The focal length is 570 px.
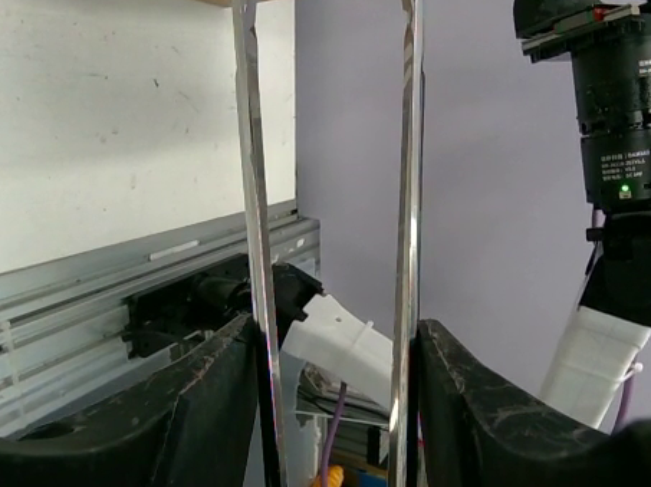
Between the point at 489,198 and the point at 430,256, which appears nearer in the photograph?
the point at 489,198

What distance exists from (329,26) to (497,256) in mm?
411

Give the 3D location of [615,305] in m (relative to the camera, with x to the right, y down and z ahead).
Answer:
(0.211, 0.045, 0.395)

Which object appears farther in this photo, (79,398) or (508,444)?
(79,398)

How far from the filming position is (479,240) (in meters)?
0.799

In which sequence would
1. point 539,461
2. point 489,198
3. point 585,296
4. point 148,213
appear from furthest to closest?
1. point 489,198
2. point 148,213
3. point 585,296
4. point 539,461

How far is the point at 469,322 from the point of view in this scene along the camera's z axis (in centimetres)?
83.4

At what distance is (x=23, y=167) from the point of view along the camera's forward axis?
467mm

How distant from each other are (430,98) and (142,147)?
0.403 m

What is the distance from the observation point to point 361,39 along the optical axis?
0.809 meters

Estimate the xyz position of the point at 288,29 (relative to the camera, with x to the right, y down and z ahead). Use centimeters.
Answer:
(-5.0, -29.2, 78.3)

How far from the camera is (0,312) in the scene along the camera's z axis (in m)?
0.468

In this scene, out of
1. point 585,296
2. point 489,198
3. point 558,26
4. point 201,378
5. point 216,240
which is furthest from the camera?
point 489,198

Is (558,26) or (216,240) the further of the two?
(216,240)

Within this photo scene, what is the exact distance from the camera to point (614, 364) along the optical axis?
41.0 cm

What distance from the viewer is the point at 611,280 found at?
0.386 metres

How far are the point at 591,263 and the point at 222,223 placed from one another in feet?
1.455

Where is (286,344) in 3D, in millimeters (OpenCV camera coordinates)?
(-40, 105, 591)

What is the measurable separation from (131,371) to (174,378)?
54.2 centimetres

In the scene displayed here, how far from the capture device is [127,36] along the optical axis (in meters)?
0.543

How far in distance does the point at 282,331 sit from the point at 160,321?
135mm

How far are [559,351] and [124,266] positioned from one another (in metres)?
0.418

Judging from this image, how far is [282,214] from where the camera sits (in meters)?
0.848
